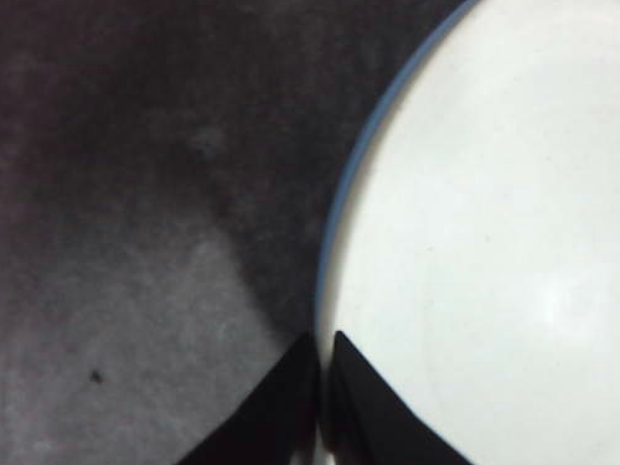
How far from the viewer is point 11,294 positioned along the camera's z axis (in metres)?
0.142

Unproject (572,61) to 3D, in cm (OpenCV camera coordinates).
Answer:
(7.6, -4.9, 16.0)

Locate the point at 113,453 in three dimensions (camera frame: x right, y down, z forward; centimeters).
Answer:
(-5.5, 6.2, 16.2)

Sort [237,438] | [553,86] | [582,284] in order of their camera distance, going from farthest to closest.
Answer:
[582,284]
[553,86]
[237,438]

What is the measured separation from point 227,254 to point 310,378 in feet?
0.220

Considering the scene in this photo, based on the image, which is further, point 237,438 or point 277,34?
point 277,34

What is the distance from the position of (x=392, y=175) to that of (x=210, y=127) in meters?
0.050

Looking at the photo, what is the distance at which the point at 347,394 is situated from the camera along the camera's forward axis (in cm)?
9.4

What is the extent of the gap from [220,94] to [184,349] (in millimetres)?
72

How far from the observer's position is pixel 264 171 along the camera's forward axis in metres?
0.160

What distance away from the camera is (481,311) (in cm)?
17.2

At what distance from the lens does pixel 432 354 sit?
16.4cm

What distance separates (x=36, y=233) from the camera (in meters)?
0.141

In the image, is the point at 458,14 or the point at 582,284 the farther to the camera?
the point at 582,284

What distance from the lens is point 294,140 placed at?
0.161 meters

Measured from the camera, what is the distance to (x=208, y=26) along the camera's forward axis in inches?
5.70

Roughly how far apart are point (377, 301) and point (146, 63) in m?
0.084

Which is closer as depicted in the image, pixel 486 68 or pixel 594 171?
pixel 486 68

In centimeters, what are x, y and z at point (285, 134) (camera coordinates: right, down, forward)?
(-0.7, -2.8, 15.9)

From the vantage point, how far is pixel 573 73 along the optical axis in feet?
0.534

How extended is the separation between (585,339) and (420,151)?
0.098 metres

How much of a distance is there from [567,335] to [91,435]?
0.494 feet

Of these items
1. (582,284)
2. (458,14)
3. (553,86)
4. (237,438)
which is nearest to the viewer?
(237,438)
